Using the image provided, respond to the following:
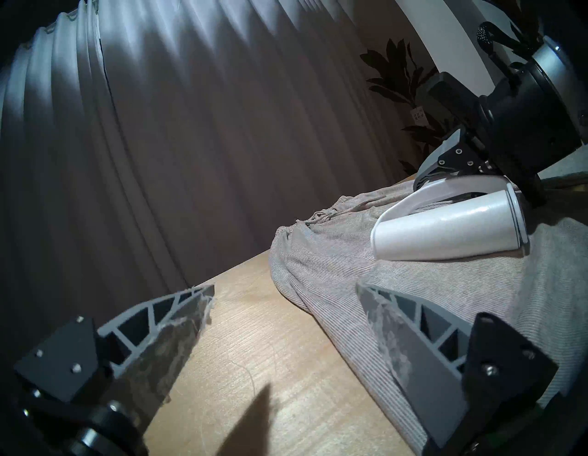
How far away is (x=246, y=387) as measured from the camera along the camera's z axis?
0.13 meters

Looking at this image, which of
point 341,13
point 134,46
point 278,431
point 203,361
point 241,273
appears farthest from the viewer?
point 341,13

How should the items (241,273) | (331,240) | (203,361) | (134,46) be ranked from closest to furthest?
1. (203,361)
2. (331,240)
3. (241,273)
4. (134,46)

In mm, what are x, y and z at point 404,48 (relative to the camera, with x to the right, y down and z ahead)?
(713, -1125, 1203)

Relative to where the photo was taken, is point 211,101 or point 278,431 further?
point 211,101

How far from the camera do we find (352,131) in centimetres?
143.6

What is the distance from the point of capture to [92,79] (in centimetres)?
91.6

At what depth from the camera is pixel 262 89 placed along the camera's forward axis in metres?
1.26

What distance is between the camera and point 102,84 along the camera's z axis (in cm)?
94.2

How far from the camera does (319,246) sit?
345mm

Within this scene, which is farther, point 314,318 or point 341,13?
point 341,13

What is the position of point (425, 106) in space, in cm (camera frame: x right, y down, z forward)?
(82.6, -74.3, 125.4)

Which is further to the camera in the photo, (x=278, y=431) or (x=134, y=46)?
(x=134, y=46)

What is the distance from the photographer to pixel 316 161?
134.2 centimetres

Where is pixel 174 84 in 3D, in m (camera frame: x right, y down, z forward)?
(-0.642, -0.786, 1.105)

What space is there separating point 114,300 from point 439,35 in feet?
6.17

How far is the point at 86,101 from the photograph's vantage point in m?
0.90

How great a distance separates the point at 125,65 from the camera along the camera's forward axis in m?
1.01

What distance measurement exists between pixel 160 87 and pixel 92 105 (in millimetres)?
371

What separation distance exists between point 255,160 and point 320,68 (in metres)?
0.81

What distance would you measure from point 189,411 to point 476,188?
0.914ft

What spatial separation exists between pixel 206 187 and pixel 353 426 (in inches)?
46.61

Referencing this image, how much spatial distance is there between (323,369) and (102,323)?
4.102 ft
